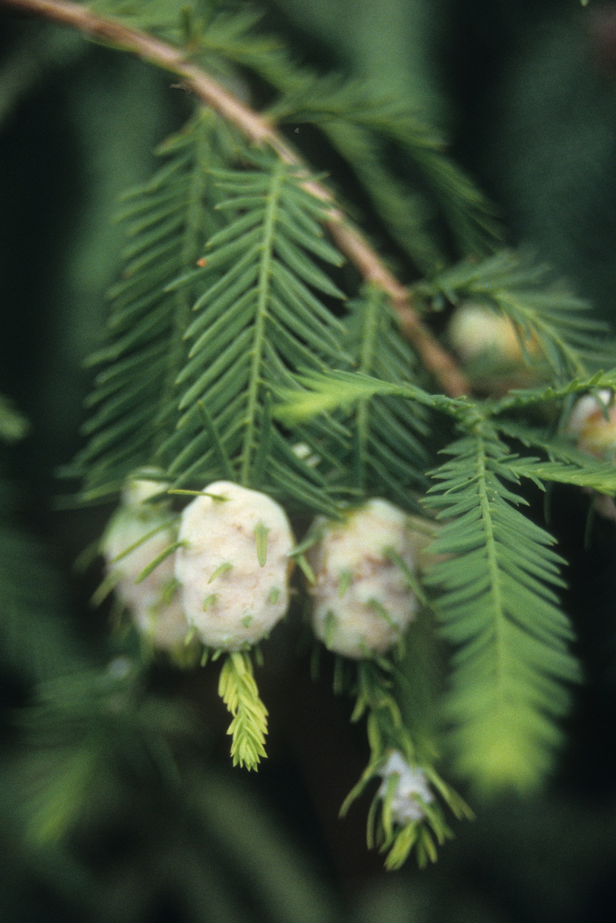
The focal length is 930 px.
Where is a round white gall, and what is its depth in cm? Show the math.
Location: (234, 564)
Opposite edges: (232, 483), (232, 649)
Apparent size = 649 − 483 = 166 px
True size ≈ 1.9 cm
Distance from the camera = focal length × true size ÷ apparent size = 930 × 1.9 ÷ 166 = 10.6 cm
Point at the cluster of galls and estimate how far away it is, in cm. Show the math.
Location: (254, 573)
Opposite edges: (111, 520), (401, 634)
Apparent size = √((401 − 111)² + (634 − 520)²) = 312 px
True size ≈ 3.7 cm
Distance from the camera = focal length × true size ÷ apparent size = 930 × 3.7 ÷ 312 = 11.0 cm
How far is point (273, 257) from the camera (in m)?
0.120
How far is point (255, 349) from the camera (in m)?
0.114
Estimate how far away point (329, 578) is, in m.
0.110
